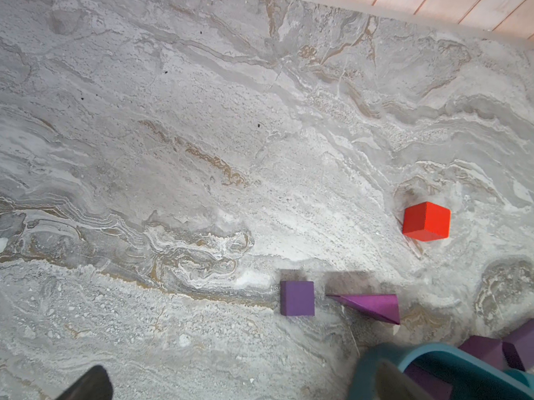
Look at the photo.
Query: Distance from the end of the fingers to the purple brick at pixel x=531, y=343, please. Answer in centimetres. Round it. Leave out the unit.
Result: 37
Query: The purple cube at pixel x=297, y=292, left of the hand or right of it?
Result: right
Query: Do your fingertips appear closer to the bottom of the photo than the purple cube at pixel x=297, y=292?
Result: yes
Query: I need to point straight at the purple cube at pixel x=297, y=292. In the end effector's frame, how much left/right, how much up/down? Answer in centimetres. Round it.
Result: right by 5 and down by 8
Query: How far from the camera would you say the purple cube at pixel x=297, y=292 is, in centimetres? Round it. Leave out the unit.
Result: 25
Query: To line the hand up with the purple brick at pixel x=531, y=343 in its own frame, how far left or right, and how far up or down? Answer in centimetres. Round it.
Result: right by 31 and down by 15
